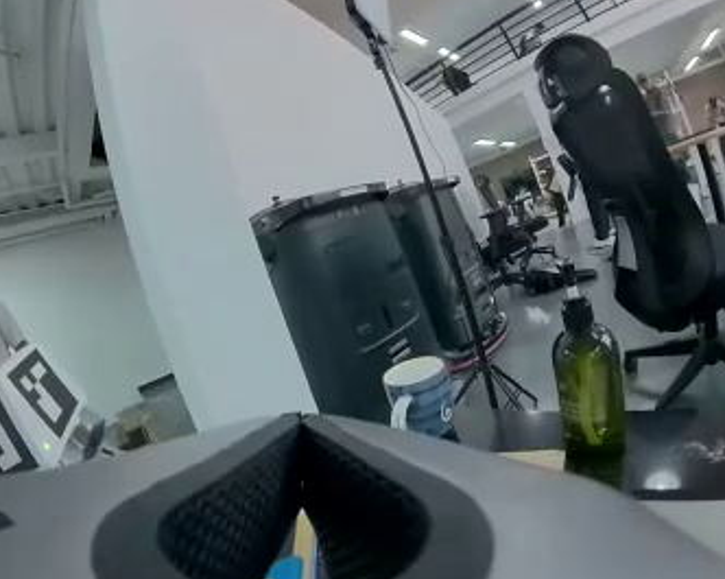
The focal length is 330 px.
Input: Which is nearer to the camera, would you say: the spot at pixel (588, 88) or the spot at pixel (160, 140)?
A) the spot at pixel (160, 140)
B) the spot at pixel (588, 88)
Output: A
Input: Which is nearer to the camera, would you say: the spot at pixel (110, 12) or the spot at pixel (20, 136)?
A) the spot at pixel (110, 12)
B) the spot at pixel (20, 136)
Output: A
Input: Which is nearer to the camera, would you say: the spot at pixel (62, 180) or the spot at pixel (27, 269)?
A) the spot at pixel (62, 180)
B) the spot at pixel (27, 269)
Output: A
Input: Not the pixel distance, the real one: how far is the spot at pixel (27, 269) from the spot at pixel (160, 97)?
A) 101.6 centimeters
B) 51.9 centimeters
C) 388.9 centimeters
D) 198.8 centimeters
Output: C
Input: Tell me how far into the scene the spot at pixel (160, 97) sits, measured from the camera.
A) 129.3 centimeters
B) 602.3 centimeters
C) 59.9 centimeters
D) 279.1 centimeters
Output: C
